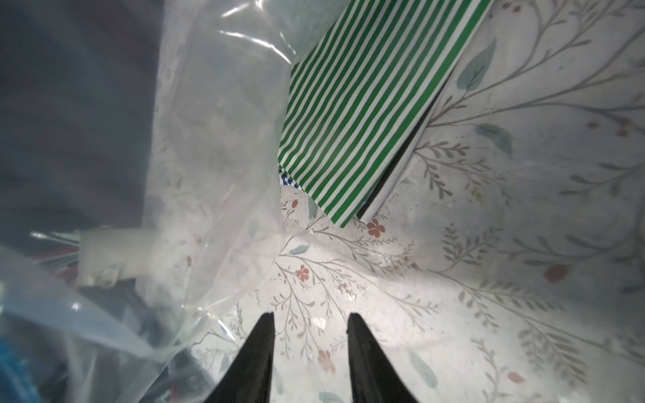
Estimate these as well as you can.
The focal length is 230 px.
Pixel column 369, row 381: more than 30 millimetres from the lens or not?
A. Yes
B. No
A.
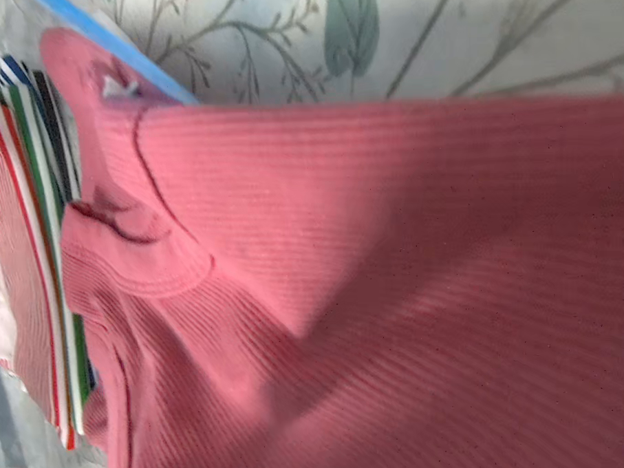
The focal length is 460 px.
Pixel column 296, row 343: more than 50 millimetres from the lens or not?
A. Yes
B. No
A.
